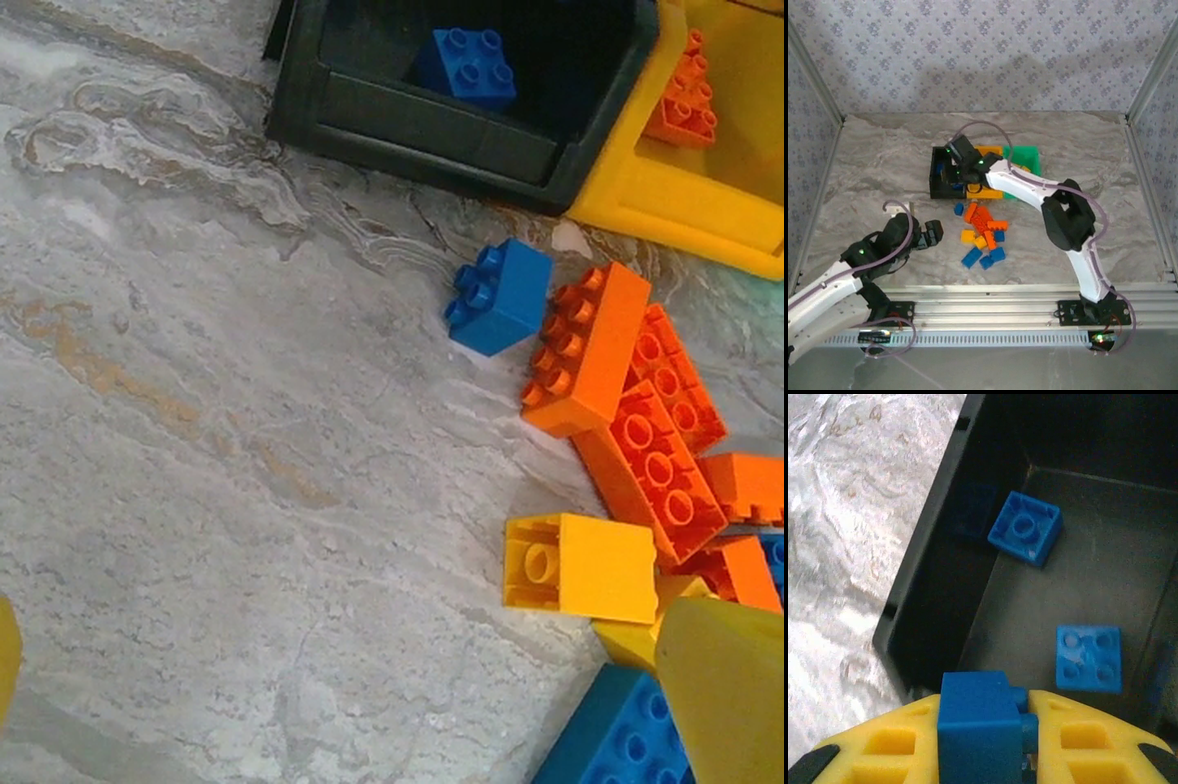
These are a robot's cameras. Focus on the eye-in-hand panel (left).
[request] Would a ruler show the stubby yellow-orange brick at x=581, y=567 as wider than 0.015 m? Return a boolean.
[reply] true
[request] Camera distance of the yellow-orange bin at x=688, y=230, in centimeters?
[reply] roughly 26.0 cm
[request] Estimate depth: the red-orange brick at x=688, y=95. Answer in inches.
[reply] roughly 11.9 in
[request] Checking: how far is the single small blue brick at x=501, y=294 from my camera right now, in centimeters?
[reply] roughly 22.3 cm
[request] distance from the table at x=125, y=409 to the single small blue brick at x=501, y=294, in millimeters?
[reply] roughly 132 mm
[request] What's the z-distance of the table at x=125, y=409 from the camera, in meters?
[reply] roughly 0.201 m
